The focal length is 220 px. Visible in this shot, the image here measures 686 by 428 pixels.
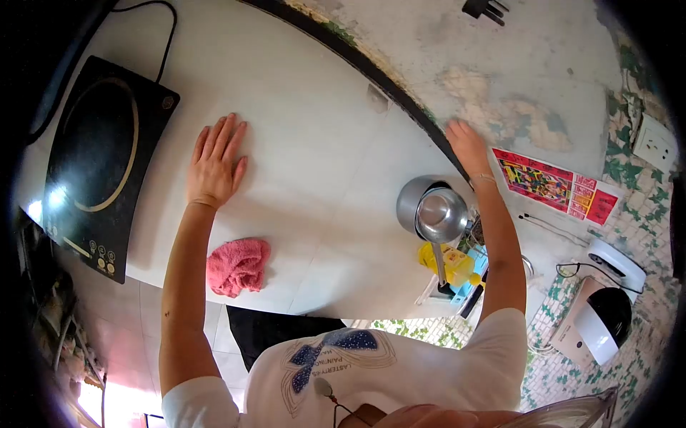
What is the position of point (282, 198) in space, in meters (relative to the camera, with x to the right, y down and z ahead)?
(-0.135, -0.056, 0.410)

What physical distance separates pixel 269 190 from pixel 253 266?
0.149 m

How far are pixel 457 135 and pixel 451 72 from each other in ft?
0.481

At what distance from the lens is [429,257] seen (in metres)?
0.673

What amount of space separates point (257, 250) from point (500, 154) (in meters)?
0.583

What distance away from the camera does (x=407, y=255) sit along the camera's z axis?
31.82 inches

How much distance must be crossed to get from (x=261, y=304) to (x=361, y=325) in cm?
157.5

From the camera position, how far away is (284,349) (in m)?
0.322

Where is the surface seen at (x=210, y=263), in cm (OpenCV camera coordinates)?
(-27.0, 6.8, 35.5)

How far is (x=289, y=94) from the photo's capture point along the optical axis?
33.9 cm

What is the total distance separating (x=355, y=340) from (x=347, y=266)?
1.002 ft

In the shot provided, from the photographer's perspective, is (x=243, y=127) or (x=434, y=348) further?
(x=243, y=127)

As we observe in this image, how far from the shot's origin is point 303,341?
366 millimetres

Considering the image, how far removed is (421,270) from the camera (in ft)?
3.257

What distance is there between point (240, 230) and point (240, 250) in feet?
0.128

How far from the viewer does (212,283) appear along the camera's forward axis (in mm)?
368

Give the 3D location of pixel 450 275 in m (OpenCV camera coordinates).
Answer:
(0.286, 0.141, 0.586)

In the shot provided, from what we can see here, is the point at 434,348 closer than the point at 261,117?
Yes

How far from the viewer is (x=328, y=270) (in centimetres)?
53.6

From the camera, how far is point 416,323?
58.22 inches
